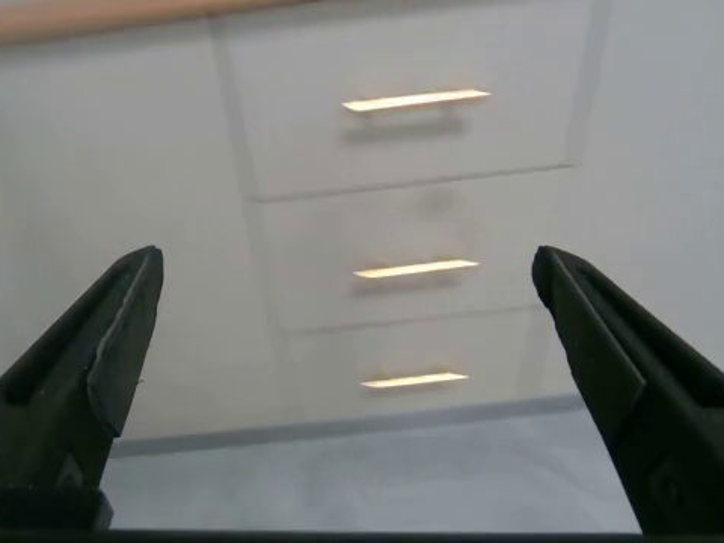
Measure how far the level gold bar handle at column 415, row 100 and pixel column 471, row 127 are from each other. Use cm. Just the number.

7.9

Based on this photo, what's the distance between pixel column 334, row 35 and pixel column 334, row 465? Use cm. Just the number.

69.8

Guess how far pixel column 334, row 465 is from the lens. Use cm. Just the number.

87.9

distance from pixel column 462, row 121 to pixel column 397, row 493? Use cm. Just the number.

60.3

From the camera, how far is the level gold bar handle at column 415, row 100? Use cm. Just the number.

55.6

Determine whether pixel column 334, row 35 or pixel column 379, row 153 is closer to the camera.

pixel column 334, row 35

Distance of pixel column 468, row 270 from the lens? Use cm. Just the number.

70.4

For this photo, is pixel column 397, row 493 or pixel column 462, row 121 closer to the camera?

pixel column 462, row 121

